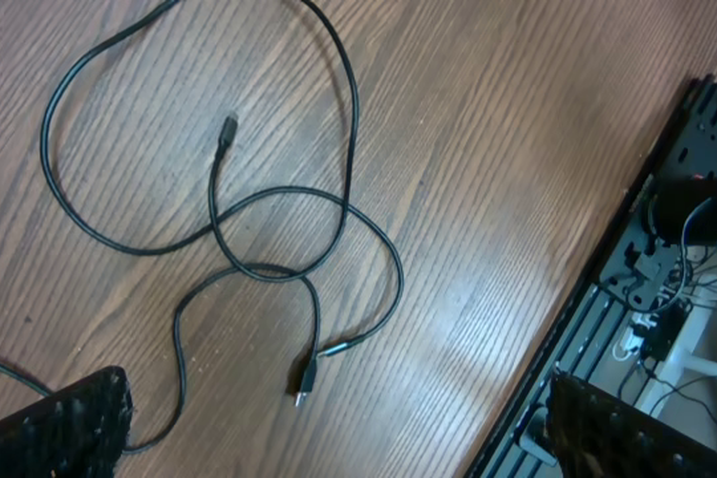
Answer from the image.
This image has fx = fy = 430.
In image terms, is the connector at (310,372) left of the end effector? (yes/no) yes
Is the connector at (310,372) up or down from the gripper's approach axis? down
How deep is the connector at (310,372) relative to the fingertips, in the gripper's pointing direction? approx. 8.4in
